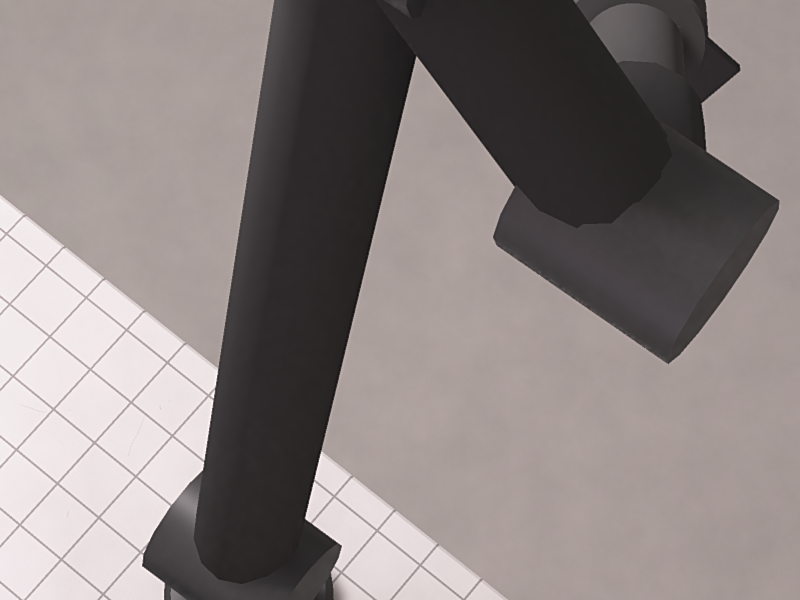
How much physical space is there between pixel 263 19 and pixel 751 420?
0.57 meters

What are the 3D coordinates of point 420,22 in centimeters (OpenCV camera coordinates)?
(0.7, -9.1, 82.0)

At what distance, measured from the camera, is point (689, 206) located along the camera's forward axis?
0.86m

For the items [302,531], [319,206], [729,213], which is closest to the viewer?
[729,213]

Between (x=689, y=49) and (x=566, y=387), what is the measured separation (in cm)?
115.4

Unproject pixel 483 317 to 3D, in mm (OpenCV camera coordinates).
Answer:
(72, 15, 2160)

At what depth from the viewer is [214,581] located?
1.25 meters

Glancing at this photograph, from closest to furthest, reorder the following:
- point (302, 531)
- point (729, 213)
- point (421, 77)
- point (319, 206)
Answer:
point (729, 213) < point (319, 206) < point (302, 531) < point (421, 77)

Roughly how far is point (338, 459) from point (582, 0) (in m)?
1.16

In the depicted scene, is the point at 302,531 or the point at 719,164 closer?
the point at 719,164

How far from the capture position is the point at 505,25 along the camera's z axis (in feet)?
2.69

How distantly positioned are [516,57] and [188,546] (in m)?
0.50

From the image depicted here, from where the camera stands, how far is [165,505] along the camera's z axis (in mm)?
1404

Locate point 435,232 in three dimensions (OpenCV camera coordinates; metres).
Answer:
(0.031, -0.059, 2.188)

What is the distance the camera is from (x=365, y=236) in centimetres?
98.2

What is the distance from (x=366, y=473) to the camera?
6.919 ft

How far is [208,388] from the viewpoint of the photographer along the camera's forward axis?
1.43 meters

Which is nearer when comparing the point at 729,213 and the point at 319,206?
the point at 729,213

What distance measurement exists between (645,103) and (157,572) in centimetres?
47.2

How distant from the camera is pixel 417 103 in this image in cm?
223.1

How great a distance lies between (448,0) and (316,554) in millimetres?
501

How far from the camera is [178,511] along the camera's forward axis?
4.123ft

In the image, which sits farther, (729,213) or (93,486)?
(93,486)
